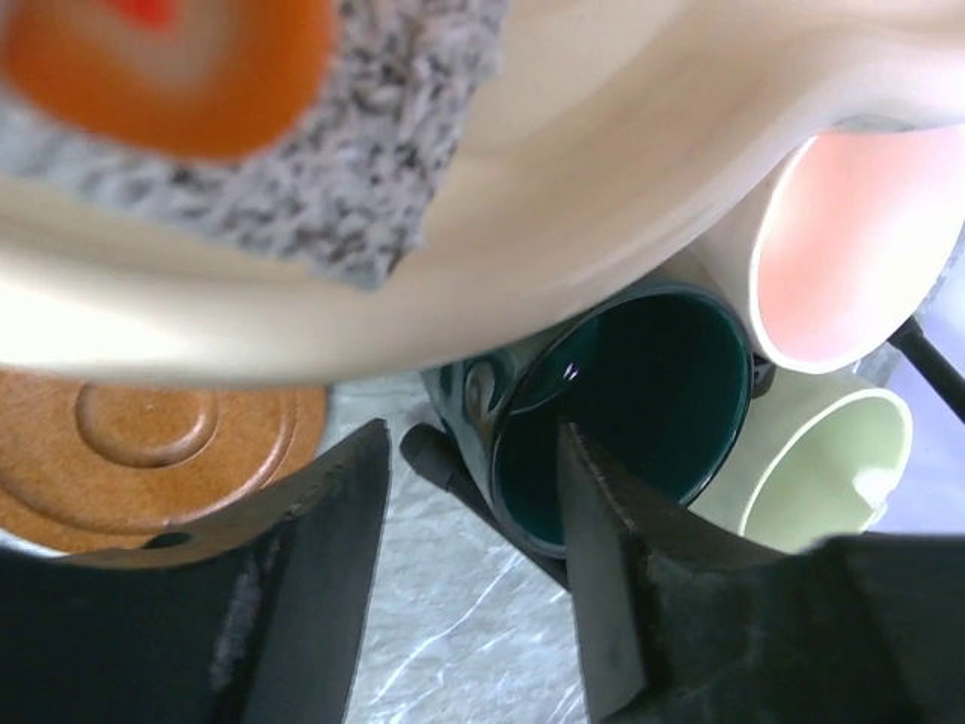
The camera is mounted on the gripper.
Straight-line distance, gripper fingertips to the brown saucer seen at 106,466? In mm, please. 127 mm
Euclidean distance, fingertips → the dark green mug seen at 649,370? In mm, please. 93 mm
